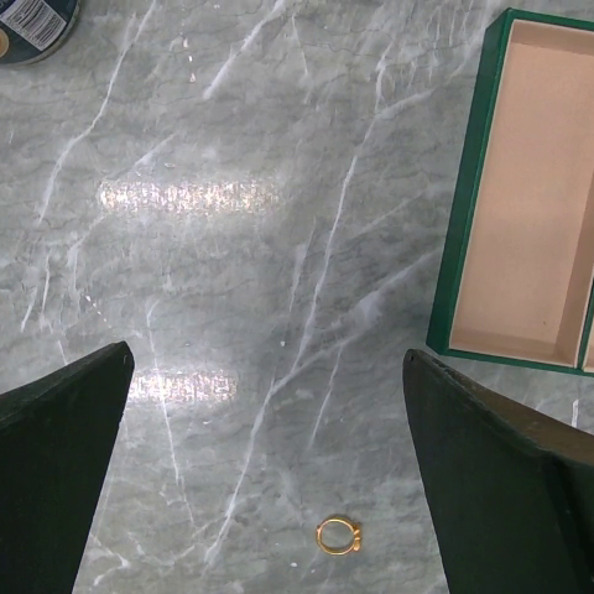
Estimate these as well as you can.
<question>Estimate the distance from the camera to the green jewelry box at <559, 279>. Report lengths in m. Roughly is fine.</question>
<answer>0.24 m</answer>
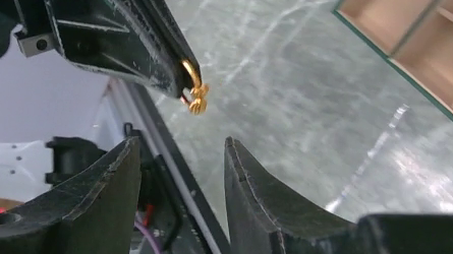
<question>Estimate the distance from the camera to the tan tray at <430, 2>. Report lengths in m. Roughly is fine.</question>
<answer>0.24 m</answer>
